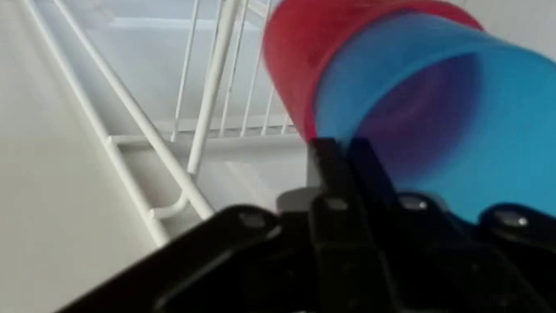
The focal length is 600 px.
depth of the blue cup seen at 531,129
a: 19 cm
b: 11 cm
a
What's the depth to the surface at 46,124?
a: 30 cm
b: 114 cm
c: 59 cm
a
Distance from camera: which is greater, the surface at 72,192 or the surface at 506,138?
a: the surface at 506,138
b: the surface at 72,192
b
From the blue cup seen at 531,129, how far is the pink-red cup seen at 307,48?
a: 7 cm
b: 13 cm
a
